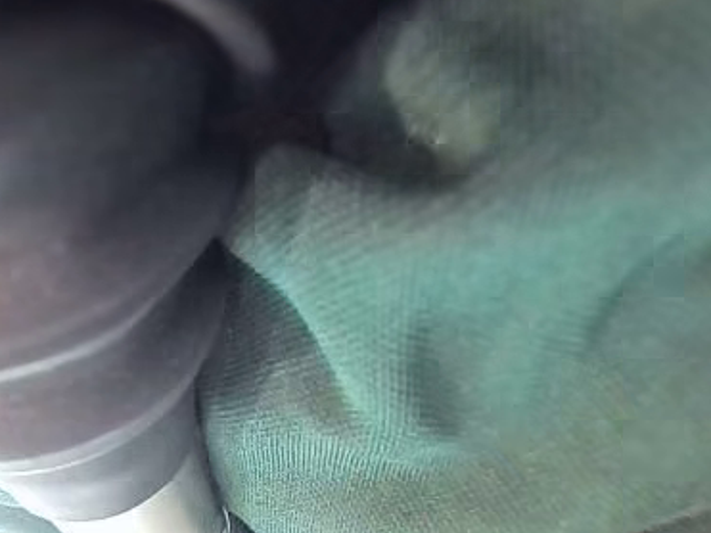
(1) What is the distance between the camera and pixel (282, 52) (mm)? Tell me briefly.
Solution: In this image, the depth of pixel (282, 52) is roughly 67 mm.
(2) Depth estimate for pixel (12, 413), please. I need it in mm. Tell me briefly.
Solution: From the lens, pixel (12, 413) is about 61 mm away.
(3) How far does pixel (275, 211) lie from the point of view of this shot (mm)? Tell me briefly.
Solution: Pixel (275, 211) sits 65 mm from the camera.
(4) In this picture, how far from the camera is pixel (115, 376) (mm)? Tell me briefly.
Solution: Pixel (115, 376) is at a depth of 64 mm.
(5) What's the range from the camera to pixel (265, 434) (mm)? Tell me briefly.
Solution: The distance between the lens and pixel (265, 434) is 70 mm.
(6) How far off is pixel (22, 359) from whoever took this picture (mm)? Tell me briefly.
Solution: The camera sees pixel (22, 359) at a depth of 57 mm.
(7) the camera and pixel (37, 328) more than 100 mm apart? Reply YES or NO.
Solution: NO
